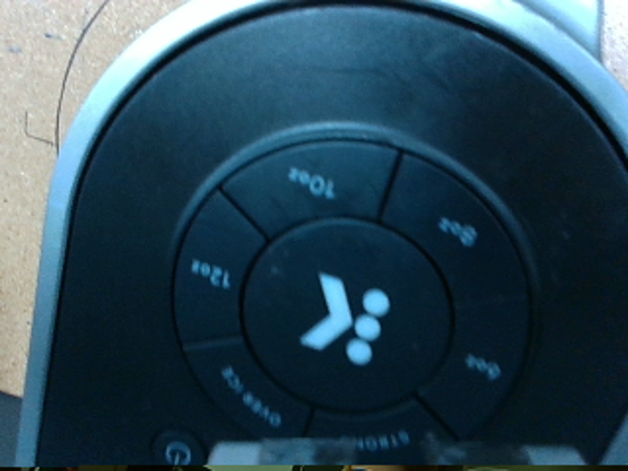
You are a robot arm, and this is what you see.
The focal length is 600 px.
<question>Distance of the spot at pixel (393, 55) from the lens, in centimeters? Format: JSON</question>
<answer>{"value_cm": 9.6}</answer>
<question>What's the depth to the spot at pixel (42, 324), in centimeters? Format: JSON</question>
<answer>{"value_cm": 12.2}</answer>
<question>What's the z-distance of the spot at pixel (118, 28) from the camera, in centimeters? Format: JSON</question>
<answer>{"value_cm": 40.8}</answer>
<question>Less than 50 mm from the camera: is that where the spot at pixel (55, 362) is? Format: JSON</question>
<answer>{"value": false}</answer>
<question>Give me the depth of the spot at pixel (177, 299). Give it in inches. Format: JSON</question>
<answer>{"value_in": 4.5}</answer>
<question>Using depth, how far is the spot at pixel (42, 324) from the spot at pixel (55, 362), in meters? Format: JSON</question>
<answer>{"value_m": 0.009}</answer>
